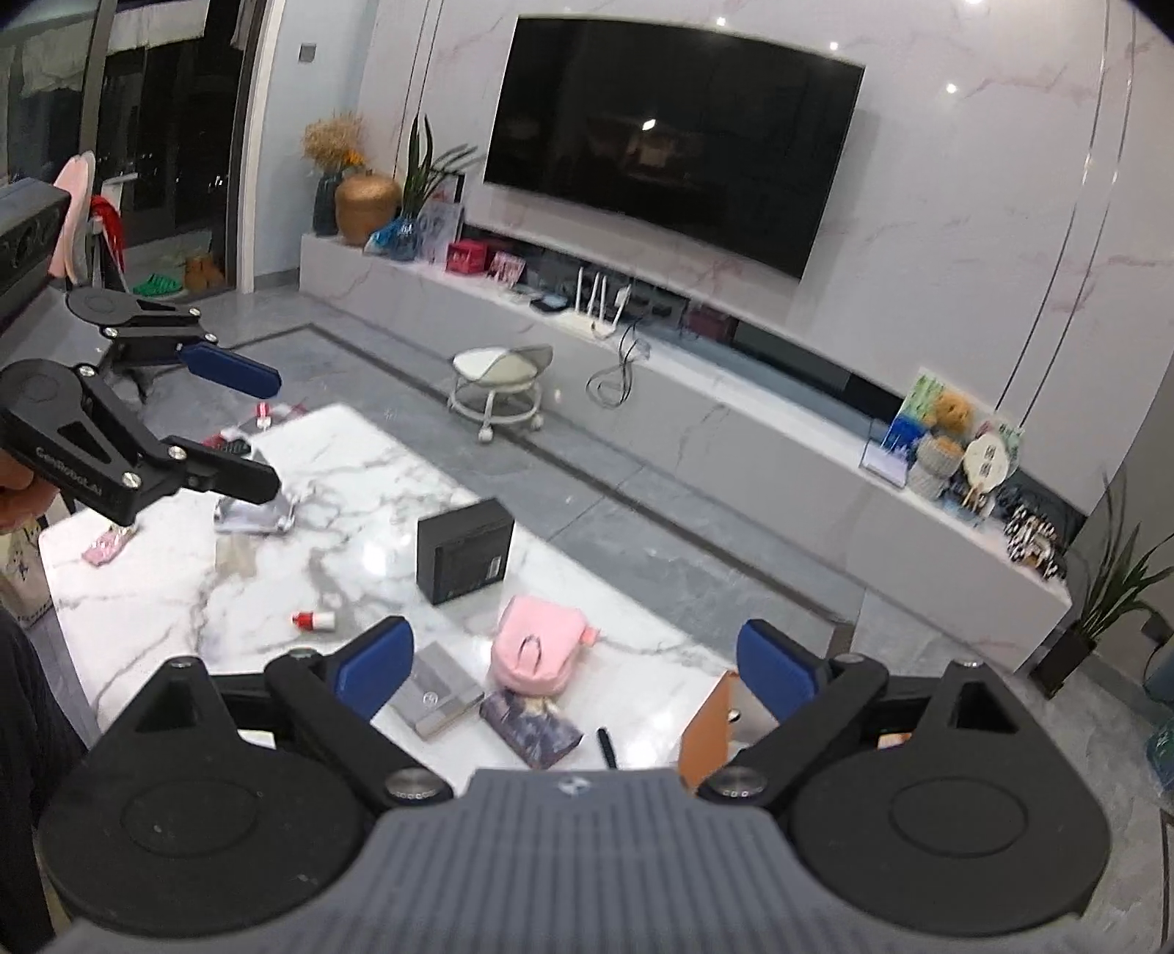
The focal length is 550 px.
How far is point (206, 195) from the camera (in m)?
2.140
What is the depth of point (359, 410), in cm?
165.2
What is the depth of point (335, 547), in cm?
63.7
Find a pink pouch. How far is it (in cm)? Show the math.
Position in the image: (540, 637)
Endpoints: (496, 635), (576, 660)
Apparent size = √((576 − 496)² + (660 − 635)²) = 84 px
Actual size ≈ 8.4 cm
Distance from the camera = focal length × actual size / apparent size = 550 × 8.4 / 84 = 55.0 cm
